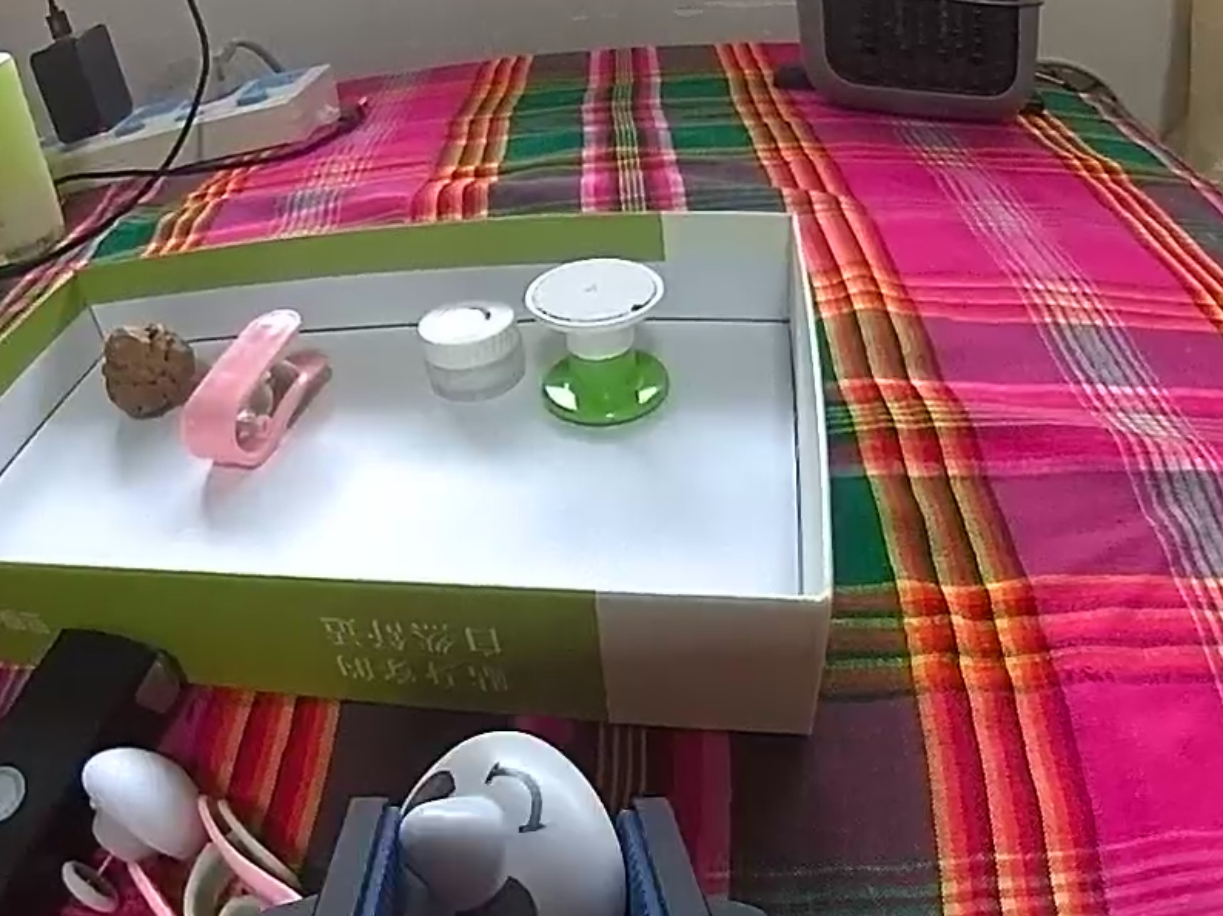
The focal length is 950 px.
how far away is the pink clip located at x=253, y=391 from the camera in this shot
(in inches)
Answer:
Looks like 9.5in.
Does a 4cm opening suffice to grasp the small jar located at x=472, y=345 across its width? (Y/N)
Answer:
Y.
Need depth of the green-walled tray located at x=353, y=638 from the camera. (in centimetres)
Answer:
16.9cm, roughly.
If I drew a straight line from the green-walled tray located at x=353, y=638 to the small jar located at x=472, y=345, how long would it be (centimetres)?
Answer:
Just about 10.4cm.
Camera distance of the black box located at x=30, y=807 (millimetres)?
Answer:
Approximately 157mm.
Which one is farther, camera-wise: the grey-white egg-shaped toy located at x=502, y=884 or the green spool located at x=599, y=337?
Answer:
My answer is the green spool.
